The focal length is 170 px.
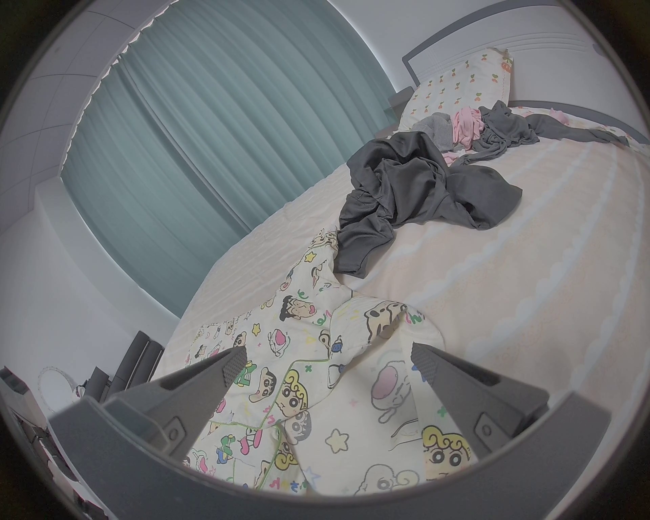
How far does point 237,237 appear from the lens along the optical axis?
1466 mm

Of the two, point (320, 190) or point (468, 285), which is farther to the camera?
point (320, 190)

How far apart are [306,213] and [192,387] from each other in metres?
0.646

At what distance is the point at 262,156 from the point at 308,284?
1.298m

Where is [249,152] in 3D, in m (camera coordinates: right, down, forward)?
(-0.566, -0.817, 1.135)

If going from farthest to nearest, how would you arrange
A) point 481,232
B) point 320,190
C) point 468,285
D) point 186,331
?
point 320,190, point 186,331, point 481,232, point 468,285

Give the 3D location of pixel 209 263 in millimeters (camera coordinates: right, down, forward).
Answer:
(-1144, 32, 1558)

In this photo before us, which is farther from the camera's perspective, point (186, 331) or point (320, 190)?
point (320, 190)

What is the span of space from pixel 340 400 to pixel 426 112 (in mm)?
1084

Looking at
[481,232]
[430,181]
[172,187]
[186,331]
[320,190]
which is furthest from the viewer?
[172,187]

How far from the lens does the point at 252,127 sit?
1.046 m

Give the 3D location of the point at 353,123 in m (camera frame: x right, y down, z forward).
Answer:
(0.234, -1.090, 1.172)

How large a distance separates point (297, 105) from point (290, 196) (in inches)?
27.85

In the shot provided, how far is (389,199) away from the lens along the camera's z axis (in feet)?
0.828

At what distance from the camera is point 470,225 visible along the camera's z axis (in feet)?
0.596

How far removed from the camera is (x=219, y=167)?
3.771ft

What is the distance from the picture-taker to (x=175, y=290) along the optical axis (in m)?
1.662

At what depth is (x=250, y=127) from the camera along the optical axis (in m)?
1.044

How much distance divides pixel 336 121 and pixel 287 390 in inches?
60.41

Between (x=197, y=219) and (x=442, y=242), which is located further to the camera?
(x=197, y=219)

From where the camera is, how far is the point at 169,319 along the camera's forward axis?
1.729 m

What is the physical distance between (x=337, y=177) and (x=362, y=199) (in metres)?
0.607

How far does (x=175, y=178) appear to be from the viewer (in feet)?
3.627
